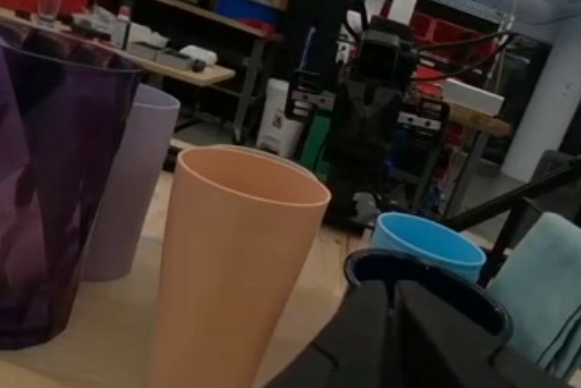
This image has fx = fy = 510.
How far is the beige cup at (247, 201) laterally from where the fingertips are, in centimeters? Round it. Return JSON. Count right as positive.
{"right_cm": -6}

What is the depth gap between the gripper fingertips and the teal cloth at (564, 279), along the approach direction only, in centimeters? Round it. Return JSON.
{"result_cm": 18}

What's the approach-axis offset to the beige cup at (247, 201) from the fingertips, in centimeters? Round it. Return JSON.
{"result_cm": 14}

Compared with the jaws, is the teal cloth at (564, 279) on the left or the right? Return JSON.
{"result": "right"}

